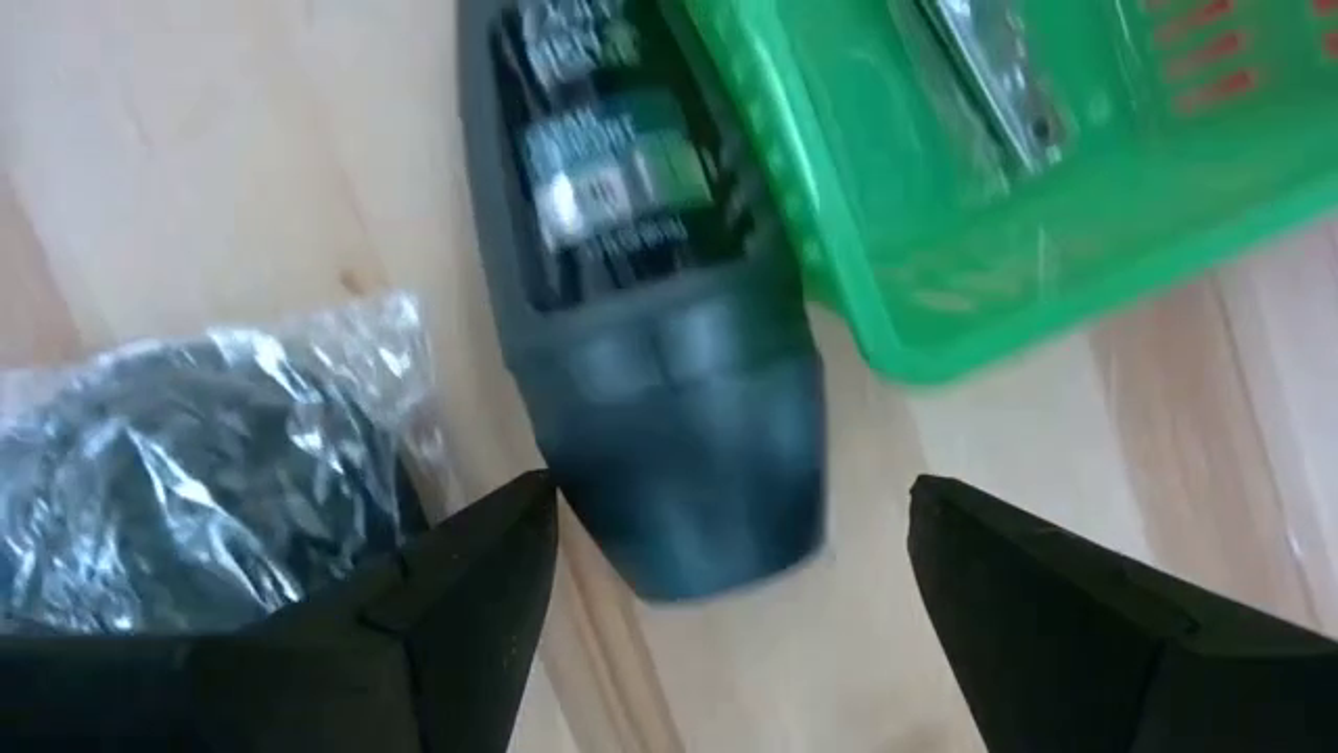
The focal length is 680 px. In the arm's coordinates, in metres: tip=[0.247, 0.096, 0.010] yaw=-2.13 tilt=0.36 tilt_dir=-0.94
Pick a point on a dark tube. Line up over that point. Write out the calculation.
Dark tube: at (659, 419)
Going straight down, the gripper lands at: (735, 493)
Offset right in the image: about -0.014 m
Offset up in the image: about 0.013 m
Image right, in the arm's axes = (cos(yaw), sin(yaw)) = (cos(-2.13), sin(-2.13)) = (-0.531, -0.848)
Image up, in the arm's axes = (-sin(yaw), cos(yaw)) = (0.848, -0.531)
Move = offset right * image right + offset up * image up = -0.014 * (-0.531, -0.848) + 0.013 * (0.848, -0.531) = (0.018, 0.005) m
Target = tip + move = (0.247, 0.096) + (0.018, 0.005) = (0.265, 0.101) m
Distance to move = sqrt(0.018^2 + 0.005^2) = 0.019 m
Lined up before moving (within 0.02 m)? 0.019 < 0.02, so yes
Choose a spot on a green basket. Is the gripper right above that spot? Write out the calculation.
Green basket: at (983, 249)
Going straight down, the gripper lands at: (735, 493)
Offset right in the image: about 0.044 m
Offset up in the image: about 0.041 m
Image right, in the arm's axes = (cos(yaw), sin(yaw)) = (cos(-2.13), sin(-2.13)) = (-0.531, -0.848)
Image up, in the arm's axes = (-sin(yaw), cos(yaw)) = (0.848, -0.531)
Move = offset right * image right + offset up * image up = 0.044 * (-0.531, -0.848) + 0.041 * (0.848, -0.531) = (0.011, -0.059) m
Target = tip + move = (0.247, 0.096) + (0.011, -0.059) = (0.258, 0.037) m
Distance to move = sqrt(0.011^2 + (-0.059)^2) = 0.060 m
Lined up (within 0.02 m)? 0.060 >= 0.02, so no
